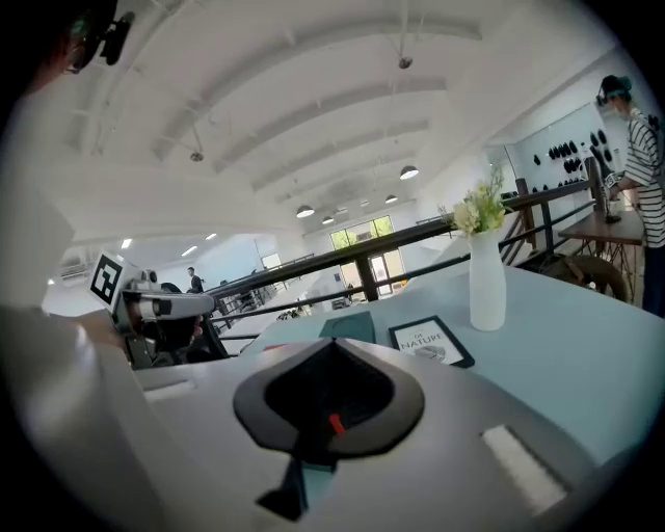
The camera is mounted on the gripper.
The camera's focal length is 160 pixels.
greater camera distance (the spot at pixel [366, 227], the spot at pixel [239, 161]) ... The spot at pixel [366, 227].
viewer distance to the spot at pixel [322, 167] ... 4.47 m.
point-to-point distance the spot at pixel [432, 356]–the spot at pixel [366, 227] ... 7.16 m.
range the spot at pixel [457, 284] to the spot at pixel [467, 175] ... 4.29 m.
